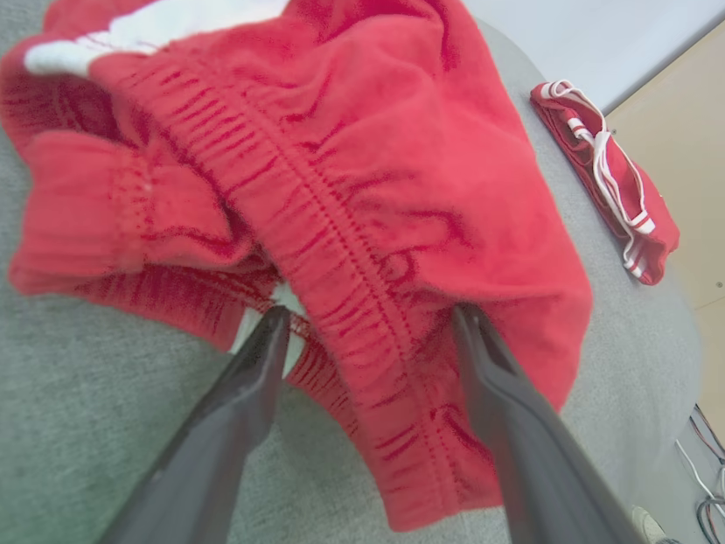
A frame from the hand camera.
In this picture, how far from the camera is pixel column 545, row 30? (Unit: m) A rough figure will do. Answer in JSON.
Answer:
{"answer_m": 0.81}
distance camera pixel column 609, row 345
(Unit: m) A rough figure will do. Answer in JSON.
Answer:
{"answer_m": 0.27}
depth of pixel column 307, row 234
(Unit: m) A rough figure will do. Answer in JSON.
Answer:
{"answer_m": 0.10}
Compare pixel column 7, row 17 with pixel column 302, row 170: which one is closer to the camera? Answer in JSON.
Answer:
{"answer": "pixel column 302, row 170"}
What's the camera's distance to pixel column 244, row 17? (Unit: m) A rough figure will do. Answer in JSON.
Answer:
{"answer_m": 0.12}
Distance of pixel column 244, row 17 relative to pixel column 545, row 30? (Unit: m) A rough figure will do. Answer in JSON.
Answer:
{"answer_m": 0.88}
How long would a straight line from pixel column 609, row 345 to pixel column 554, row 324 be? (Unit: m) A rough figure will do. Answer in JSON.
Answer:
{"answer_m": 0.20}
